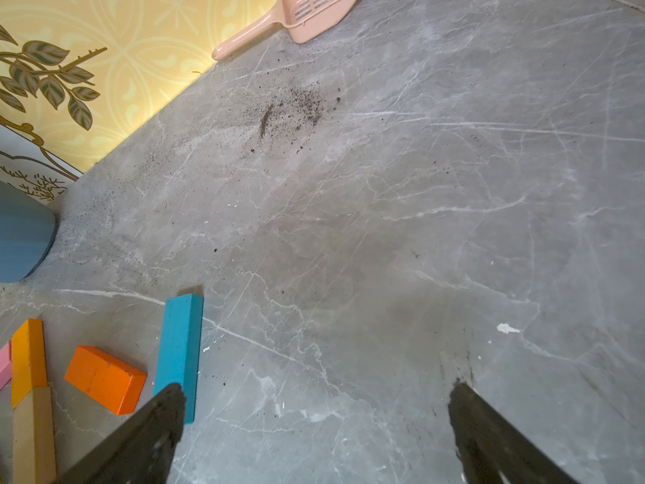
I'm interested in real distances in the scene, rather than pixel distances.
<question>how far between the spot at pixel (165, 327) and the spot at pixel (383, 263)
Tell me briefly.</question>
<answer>~18.5 cm</answer>
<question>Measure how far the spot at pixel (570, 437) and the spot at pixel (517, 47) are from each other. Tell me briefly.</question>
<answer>Somewhere around 24.3 cm.</answer>
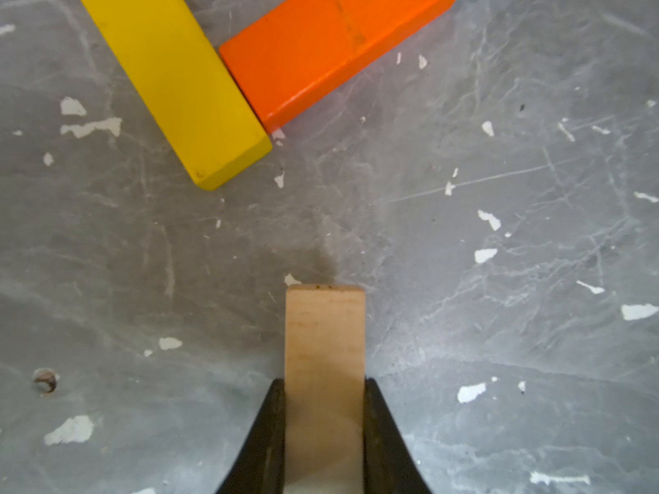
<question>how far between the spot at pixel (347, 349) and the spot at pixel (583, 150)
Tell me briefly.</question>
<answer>~12.5 cm</answer>
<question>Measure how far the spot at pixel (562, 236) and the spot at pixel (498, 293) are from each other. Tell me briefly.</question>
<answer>Somewhere around 3.5 cm.</answer>
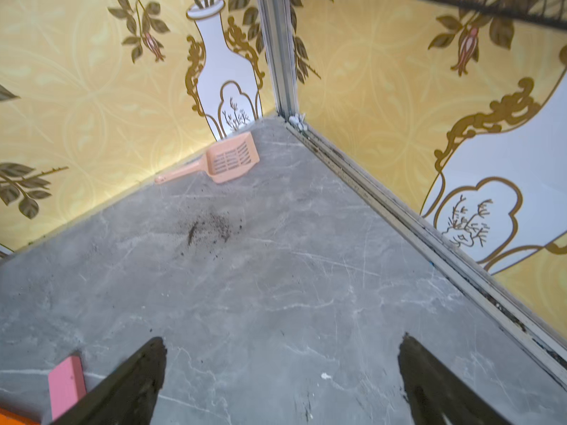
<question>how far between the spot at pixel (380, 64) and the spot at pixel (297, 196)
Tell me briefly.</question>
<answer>~20.8 cm</answer>
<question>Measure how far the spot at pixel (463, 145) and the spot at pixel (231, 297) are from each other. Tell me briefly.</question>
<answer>Somewhere around 33.8 cm.</answer>
